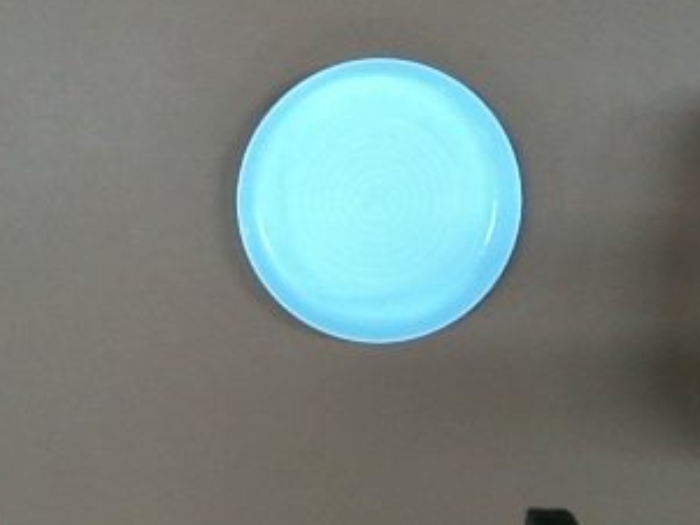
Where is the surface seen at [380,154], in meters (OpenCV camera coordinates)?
(0.020, -0.072, 0.597)

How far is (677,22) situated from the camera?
1.991ft

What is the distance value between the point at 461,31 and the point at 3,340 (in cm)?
37.0

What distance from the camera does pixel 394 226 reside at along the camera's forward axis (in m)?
0.603

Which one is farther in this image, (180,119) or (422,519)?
(422,519)

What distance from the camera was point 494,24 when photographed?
59.9 centimetres

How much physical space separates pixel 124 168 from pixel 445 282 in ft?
0.744

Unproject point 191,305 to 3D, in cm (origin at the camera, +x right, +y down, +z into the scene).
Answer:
(-10.7, 2.8, 60.5)

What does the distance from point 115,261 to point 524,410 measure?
296mm

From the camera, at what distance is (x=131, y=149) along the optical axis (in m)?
0.591

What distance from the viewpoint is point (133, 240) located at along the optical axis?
23.55 inches

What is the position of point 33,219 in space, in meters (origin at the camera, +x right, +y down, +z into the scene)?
(-0.211, -0.029, 0.592)

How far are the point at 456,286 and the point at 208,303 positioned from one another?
0.167 metres

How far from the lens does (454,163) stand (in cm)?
60.0

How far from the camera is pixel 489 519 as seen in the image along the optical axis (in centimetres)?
63.5

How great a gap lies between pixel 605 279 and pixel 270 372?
0.776 ft

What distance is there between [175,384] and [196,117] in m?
0.181

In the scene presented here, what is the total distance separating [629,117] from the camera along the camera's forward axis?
24.09 inches

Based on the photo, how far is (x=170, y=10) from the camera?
583 mm
